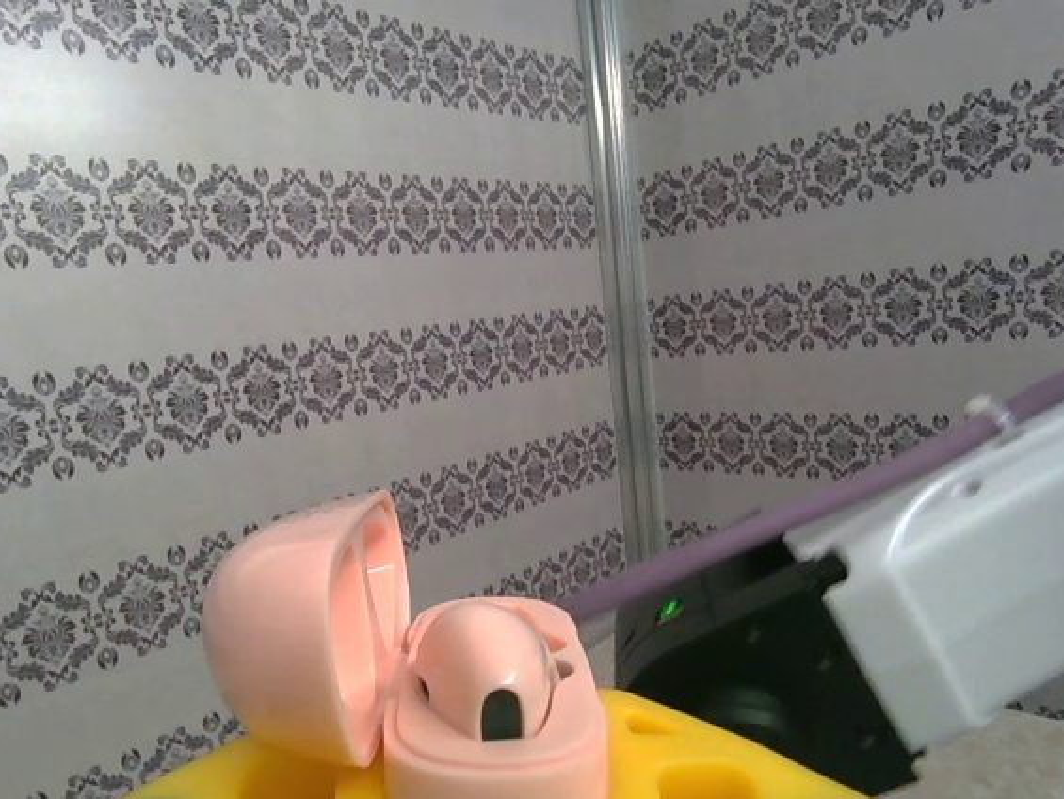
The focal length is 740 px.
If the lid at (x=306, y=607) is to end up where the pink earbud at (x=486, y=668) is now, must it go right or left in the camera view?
Right.
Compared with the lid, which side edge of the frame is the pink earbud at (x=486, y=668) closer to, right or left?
Right.
